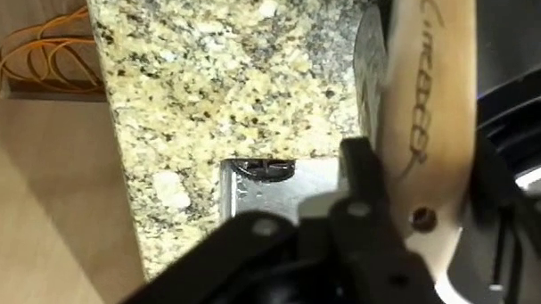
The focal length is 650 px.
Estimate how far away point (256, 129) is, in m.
0.593
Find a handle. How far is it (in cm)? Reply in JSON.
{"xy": [436, 4], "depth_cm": 15.8}
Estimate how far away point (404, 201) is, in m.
0.154
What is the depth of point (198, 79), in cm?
54.5
